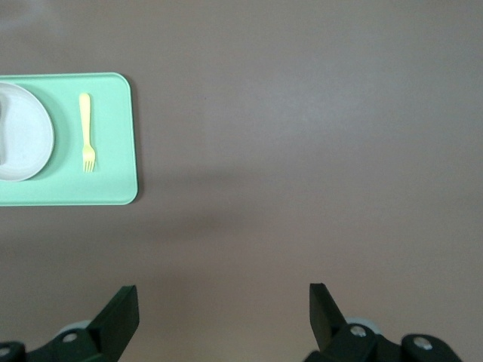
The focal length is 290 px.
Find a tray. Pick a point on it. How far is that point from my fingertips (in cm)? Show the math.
Where the fingertips would meet: at (224, 288), depth ≈ 16.4 cm
Tray: at (61, 184), depth ≈ 61.5 cm
Forward = object depth − fingertip depth = 61.5 − 16.4 = 45.1 cm
Right of the fingertips ≈ -37.5 cm
Down from the fingertips ≈ -5.5 cm
Total distance = √(forward² + right² + down²) = √(45.1² + (-37.5)² + (-5.5)²) = 58.9 cm
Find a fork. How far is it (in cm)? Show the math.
Position in the image: (84, 98)
Edges: (85, 92), (89, 171)
Span in the image = √((89 − 85)² + (171 − 92)²) = 79 px
Real span ≈ 15.8 cm
Distance = focal length × real span / span in the image = 290 × 15.8 / 79 = 58.0 cm
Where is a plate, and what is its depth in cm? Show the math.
Position in the image: (26, 124)
Edges: (26, 90), (26, 179)
Span in the image = 179 − 90 = 89 px
Real span ≈ 18.0 cm
Distance = focal length × real span / span in the image = 290 × 18.0 / 89 = 58.7 cm
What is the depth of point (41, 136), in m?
0.598
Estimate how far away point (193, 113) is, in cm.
58.5
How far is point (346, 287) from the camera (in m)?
0.629
